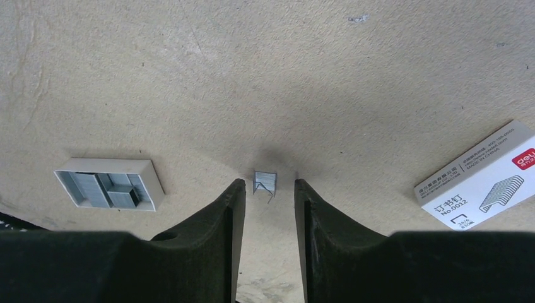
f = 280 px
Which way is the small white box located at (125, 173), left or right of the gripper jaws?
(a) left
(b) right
a
